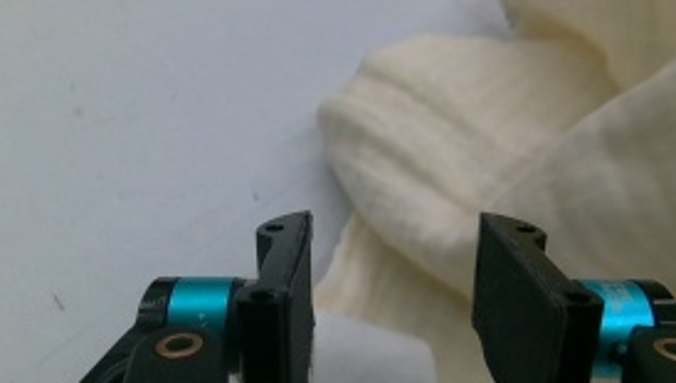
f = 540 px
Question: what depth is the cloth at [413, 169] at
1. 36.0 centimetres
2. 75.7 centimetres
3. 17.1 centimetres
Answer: 3.

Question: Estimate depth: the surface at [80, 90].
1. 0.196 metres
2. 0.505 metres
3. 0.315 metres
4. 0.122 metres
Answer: 1.

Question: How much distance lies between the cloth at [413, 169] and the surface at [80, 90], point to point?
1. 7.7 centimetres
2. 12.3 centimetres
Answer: 2.

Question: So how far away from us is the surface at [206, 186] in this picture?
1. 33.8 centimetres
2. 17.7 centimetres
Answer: 2.

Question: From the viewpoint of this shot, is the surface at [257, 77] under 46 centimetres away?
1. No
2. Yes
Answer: 2.

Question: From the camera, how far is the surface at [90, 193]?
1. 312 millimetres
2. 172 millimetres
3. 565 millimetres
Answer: 2.

